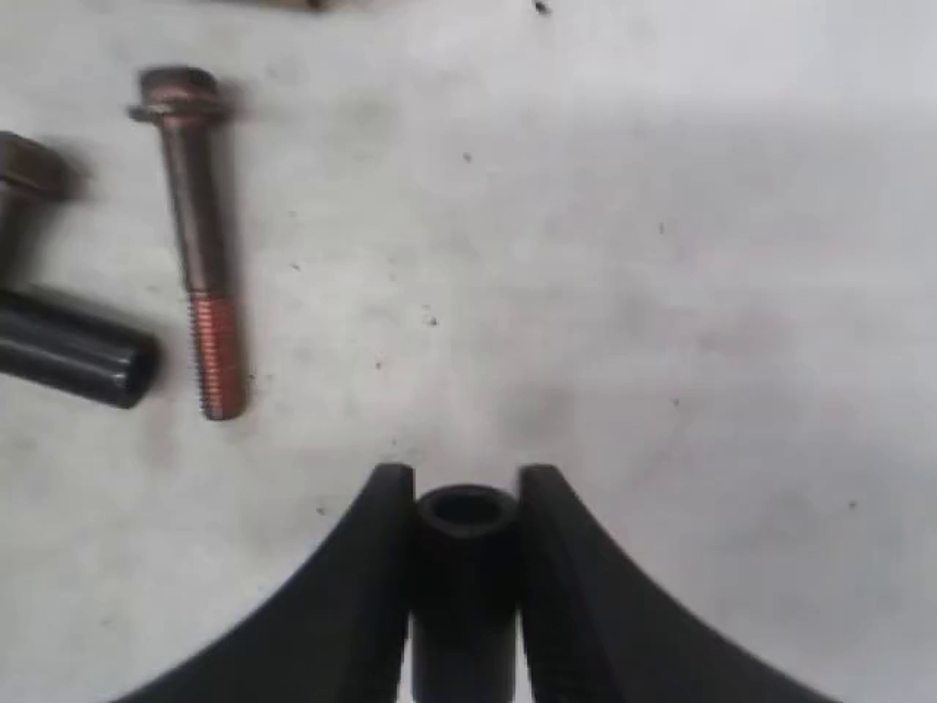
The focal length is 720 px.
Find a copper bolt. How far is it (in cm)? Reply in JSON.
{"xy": [198, 236], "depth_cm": 15.3}
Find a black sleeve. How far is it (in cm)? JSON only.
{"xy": [466, 588], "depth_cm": 10.1}
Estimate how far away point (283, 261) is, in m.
0.16
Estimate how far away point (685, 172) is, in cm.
16.2
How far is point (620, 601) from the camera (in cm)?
7.8
